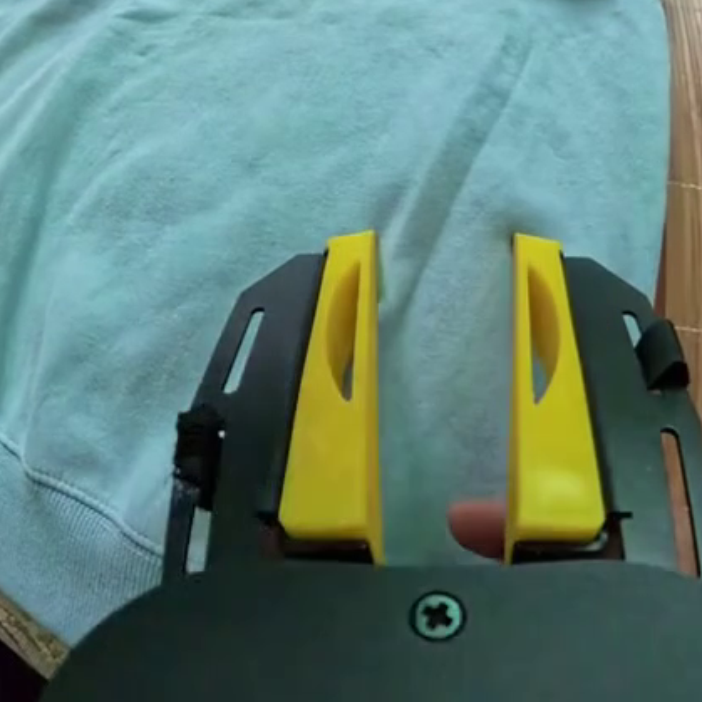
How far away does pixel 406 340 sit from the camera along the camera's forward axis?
0.517 ft

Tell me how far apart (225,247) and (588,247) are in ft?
0.459

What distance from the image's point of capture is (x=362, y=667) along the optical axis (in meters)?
0.048

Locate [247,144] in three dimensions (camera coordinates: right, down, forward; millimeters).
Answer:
(-48, -88, 191)

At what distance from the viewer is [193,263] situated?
0.597 ft

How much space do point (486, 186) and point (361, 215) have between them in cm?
5.0

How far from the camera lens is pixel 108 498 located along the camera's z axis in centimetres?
16.1

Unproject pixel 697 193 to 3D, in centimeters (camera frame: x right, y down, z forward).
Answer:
(14.6, -6.3, 15.2)

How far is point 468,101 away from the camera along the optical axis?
0.571 feet

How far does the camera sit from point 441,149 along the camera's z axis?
170mm

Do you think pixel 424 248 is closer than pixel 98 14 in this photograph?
Yes

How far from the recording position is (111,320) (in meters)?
0.181

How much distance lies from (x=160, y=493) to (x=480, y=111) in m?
0.191

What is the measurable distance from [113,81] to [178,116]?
0.189ft

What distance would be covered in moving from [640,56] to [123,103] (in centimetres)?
26.1

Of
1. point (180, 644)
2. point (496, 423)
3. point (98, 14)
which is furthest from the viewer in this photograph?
point (98, 14)

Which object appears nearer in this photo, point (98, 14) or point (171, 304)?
point (171, 304)

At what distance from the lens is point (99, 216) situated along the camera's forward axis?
19.6cm

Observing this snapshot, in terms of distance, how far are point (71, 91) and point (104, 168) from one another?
6.6 cm

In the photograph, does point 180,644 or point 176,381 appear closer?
point 180,644

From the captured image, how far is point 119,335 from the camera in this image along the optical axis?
17.9 cm

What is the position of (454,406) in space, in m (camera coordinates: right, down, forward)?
(0.033, 0.019, 0.151)

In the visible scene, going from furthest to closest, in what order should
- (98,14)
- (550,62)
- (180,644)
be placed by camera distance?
(98,14), (550,62), (180,644)
